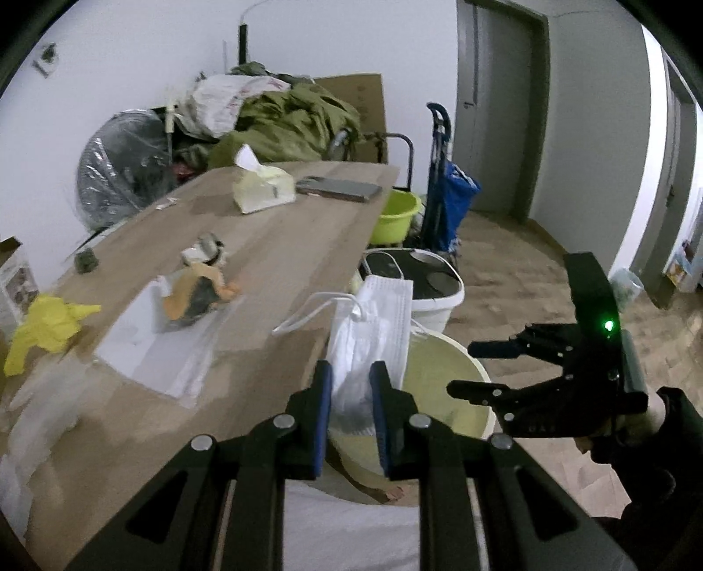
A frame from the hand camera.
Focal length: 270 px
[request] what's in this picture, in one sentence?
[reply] A black gripper with a white face mask between its jaws, next to a cluttered wooden table in a room.
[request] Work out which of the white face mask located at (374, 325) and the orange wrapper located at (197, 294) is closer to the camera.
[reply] The white face mask is nearer.
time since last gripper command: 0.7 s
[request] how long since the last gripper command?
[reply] 0.7 s
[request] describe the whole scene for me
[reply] A long wooden table runs along the left of a room with pale walls and a wood-look floor, with loose items and scraps spread over it. A black gripper in the foreground has a white face mask between its jaws, above a round tub beside the table. On the right a hand holds another black gripper-like device, and there are grey doors behind.
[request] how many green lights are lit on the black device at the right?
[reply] There is one green light lit on it.
